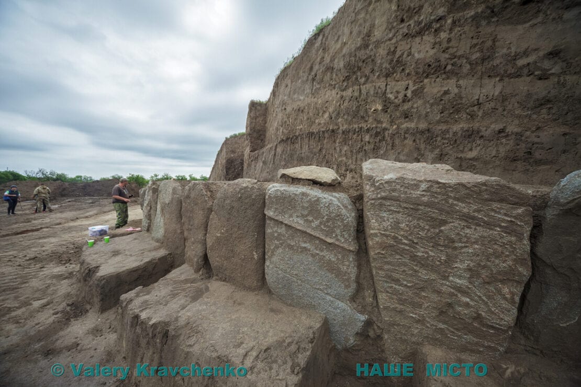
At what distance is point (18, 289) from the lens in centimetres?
258

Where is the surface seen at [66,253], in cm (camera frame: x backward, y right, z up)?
(-373, -391, -106)

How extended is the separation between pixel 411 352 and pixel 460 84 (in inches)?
83.8

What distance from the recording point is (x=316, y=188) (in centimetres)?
140

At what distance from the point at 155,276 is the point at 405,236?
8.31ft

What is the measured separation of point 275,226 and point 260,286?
53 cm

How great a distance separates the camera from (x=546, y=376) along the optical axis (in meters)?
1.02

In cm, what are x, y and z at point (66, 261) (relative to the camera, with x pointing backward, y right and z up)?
(-341, -359, -109)

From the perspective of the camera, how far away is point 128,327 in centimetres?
152

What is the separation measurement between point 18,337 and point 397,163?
343 centimetres

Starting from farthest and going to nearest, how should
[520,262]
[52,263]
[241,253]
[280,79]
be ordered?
[280,79] > [52,263] > [241,253] > [520,262]

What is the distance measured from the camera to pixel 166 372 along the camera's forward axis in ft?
4.25

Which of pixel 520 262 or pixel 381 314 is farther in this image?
pixel 381 314

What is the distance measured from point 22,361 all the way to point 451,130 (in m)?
3.96

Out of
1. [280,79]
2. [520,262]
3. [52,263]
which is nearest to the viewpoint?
[520,262]

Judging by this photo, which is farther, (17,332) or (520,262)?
(17,332)

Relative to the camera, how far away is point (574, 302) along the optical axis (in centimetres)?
104

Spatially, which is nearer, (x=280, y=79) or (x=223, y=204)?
(x=223, y=204)

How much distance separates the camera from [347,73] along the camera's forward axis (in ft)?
9.31

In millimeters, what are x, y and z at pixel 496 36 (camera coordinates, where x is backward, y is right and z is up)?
(-1754, 1697, 1292)

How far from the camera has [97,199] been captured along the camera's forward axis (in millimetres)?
13461

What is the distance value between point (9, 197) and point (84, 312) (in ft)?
38.7

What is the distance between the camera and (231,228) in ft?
5.58
